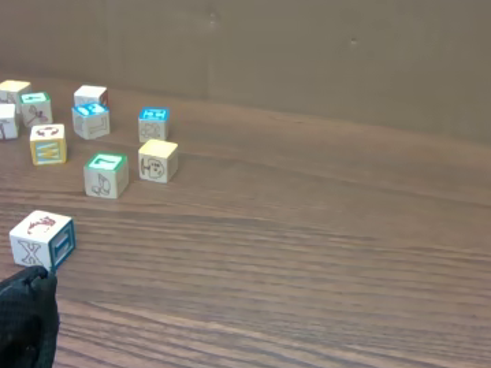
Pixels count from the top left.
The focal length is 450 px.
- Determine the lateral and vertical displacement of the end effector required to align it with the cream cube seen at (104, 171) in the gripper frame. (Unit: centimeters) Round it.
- The gripper should go 17 cm to the left and 13 cm down.
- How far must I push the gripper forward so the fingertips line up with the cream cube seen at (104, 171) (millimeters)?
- 276 mm ahead.
